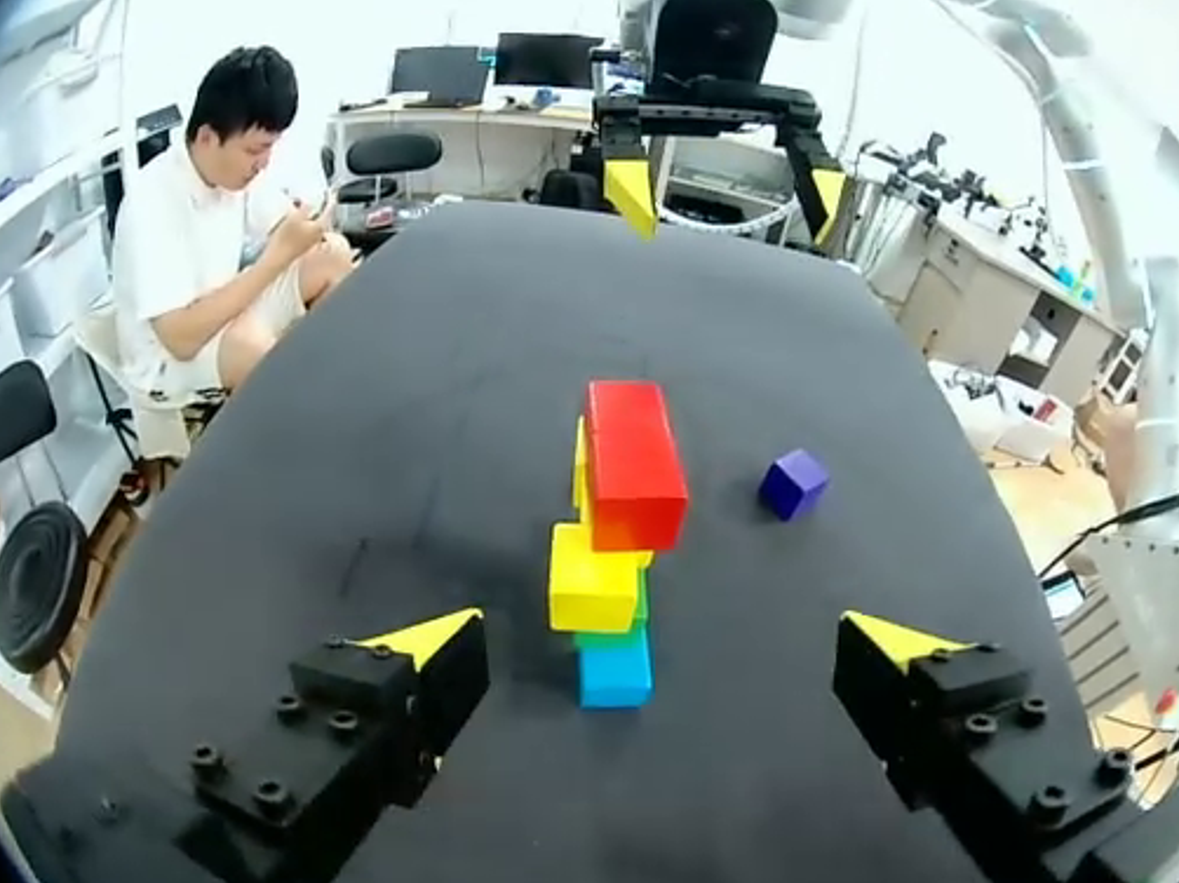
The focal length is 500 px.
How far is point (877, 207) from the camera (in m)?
2.358
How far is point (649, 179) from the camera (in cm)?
21.9
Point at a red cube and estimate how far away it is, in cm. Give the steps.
Pixel: (639, 491)
Opposite edges: (589, 467), (681, 464)
Size in the image = √((681 - 589)² + (467 - 464)²) = 92 px
Physical size ≈ 3.1 cm
Distance from the camera = focal length · physical size / size in the image = 500 · 3.1 / 92 = 16.8 cm
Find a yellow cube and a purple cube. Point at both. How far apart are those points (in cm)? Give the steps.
Yellow cube: at (593, 585), depth ≈ 16.5 cm
Purple cube: at (795, 480), depth ≈ 30.9 cm
Offset across the image ≈ 11.2 cm
Depth offset = 30.9 - 16.5 = 14.4 cm
Total distance = √(offset across the image² + depth offset²) = √(11.2² + 14.4²) = 18.2 cm
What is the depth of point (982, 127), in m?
2.167
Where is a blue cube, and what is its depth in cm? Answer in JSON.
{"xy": [614, 672], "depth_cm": 19.7}
